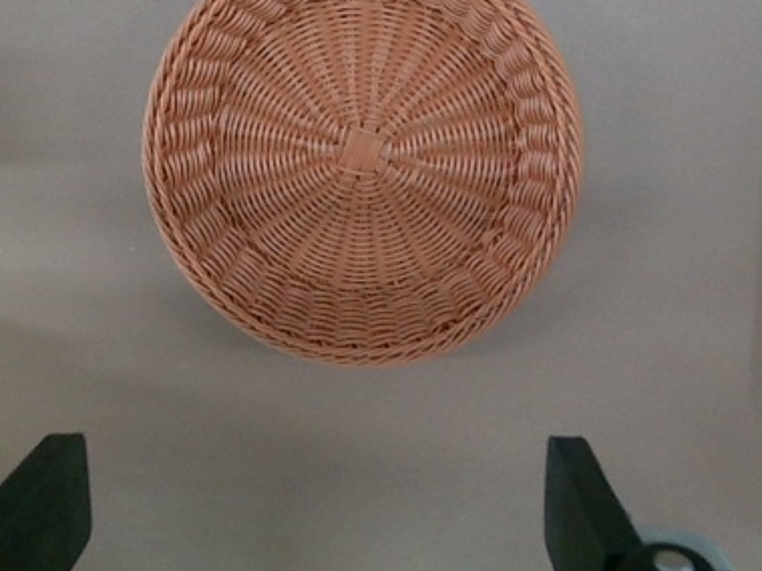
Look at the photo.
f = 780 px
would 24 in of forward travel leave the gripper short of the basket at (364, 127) No.
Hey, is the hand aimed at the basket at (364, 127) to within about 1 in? No.
